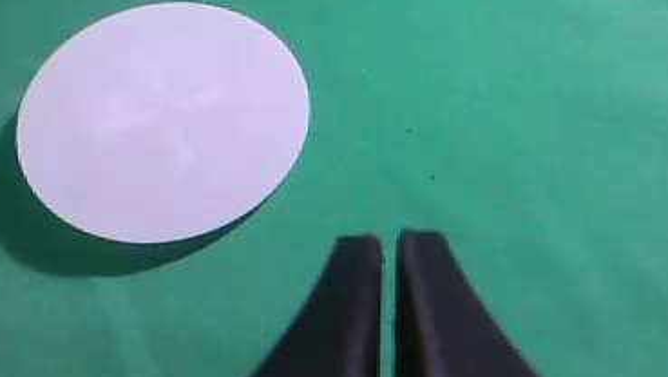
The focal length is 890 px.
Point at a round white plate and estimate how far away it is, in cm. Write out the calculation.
Position in the image: (165, 120)
Edges: (19, 122), (308, 122)
Apparent size = 308 - 19 = 289 px
Physical size ≈ 11.9 cm
Depth = focal length · physical size / apparent size = 890 · 11.9 / 289 = 36.6 cm
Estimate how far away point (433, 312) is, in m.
0.094
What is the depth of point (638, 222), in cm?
32.7
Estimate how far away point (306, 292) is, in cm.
32.4
